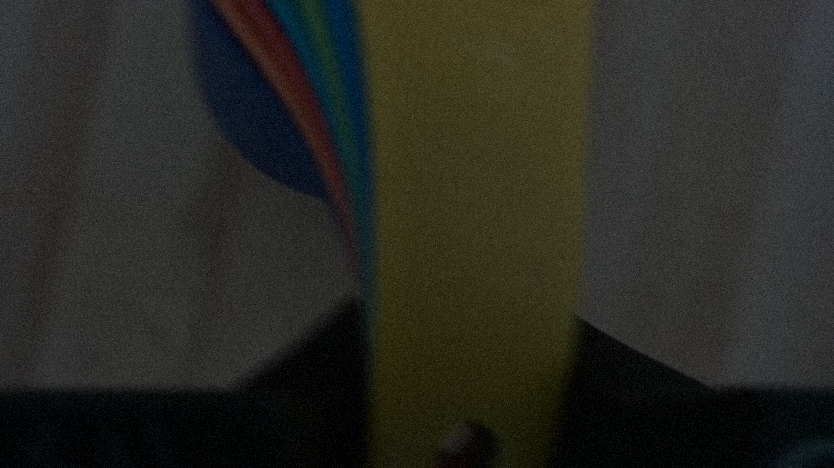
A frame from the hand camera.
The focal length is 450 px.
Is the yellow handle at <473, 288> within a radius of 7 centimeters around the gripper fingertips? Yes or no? yes
